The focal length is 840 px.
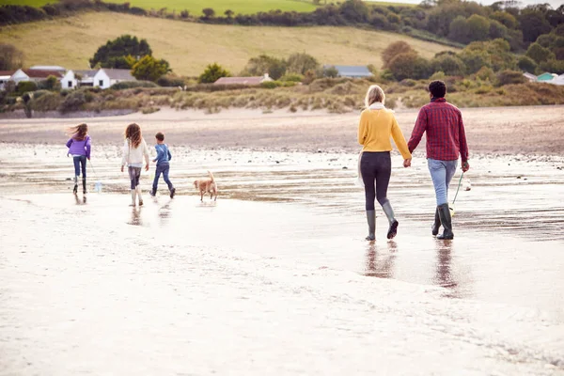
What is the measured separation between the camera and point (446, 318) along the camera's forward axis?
6.14 metres

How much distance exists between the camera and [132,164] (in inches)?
571

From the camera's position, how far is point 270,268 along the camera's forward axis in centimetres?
820

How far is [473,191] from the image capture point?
14.6 metres

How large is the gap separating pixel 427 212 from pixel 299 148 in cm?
1718

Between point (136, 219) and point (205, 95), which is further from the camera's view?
point (205, 95)

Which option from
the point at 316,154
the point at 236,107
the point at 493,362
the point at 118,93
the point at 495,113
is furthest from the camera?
the point at 118,93

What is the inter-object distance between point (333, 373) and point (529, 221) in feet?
21.3

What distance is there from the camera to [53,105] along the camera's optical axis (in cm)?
7719

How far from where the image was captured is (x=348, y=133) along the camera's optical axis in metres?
32.9

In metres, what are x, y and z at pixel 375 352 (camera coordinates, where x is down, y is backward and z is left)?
(1.05, -5.37, -0.60)

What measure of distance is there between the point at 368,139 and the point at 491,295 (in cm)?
341

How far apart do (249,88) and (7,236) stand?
58.0 metres

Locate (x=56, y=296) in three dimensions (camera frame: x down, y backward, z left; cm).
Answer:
(93, -721, 193)

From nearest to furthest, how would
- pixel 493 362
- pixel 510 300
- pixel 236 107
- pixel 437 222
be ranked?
pixel 493 362 < pixel 510 300 < pixel 437 222 < pixel 236 107

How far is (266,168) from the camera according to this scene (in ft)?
68.4

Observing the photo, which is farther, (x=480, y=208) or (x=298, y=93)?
(x=298, y=93)

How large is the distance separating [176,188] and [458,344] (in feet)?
39.9

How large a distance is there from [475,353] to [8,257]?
18.9 feet

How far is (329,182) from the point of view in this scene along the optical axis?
16.8 meters

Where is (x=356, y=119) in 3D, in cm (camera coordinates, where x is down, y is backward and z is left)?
(-316, -3894, -346)

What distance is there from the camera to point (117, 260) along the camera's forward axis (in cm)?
891

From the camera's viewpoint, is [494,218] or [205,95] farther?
[205,95]
